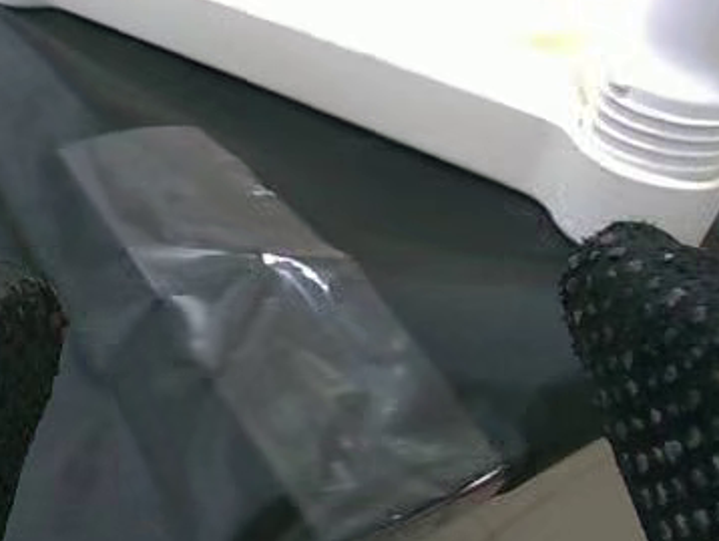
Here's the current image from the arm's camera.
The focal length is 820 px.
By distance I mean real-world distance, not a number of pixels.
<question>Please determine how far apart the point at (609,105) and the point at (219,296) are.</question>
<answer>15.6cm</answer>
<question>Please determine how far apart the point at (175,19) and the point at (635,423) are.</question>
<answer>37.4cm</answer>
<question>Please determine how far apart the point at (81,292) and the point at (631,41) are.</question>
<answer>21.3cm</answer>
